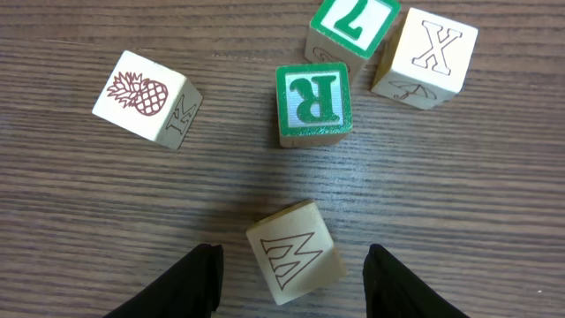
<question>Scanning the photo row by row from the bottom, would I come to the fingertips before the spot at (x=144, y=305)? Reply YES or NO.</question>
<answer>NO</answer>
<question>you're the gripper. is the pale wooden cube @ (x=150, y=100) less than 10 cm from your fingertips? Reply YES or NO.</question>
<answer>YES</answer>
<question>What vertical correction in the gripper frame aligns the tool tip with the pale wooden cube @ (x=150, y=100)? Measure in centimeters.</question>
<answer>4.3 cm up</answer>
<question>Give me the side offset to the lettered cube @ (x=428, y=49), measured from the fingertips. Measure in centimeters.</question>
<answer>6.0 cm right</answer>
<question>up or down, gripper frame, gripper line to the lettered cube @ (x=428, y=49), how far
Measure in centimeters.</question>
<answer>6.1 cm up</answer>
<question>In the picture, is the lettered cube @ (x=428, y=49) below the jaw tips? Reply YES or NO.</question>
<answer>NO</answer>
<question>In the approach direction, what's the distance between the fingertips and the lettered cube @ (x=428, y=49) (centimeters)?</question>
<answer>about 5.5 cm</answer>
